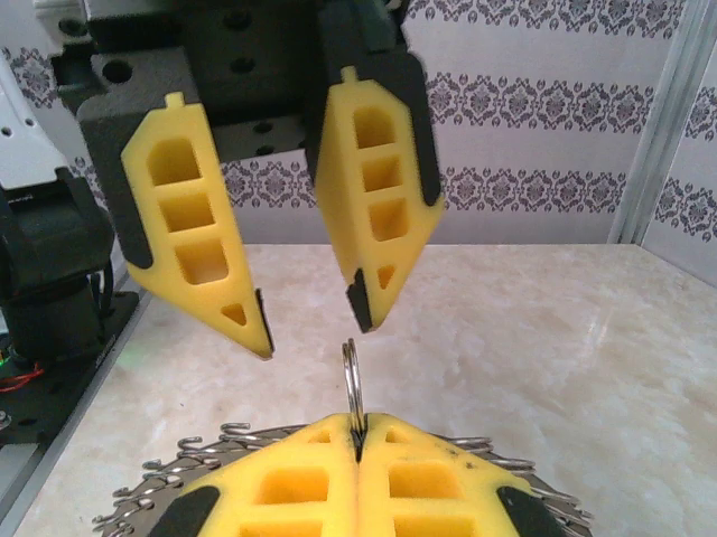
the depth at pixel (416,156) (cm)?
11.4 centimetres
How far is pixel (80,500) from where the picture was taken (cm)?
25.8 centimetres
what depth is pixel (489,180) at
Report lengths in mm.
698 millimetres
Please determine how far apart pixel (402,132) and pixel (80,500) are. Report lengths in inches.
11.2 inches
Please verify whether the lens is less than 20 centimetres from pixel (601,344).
no
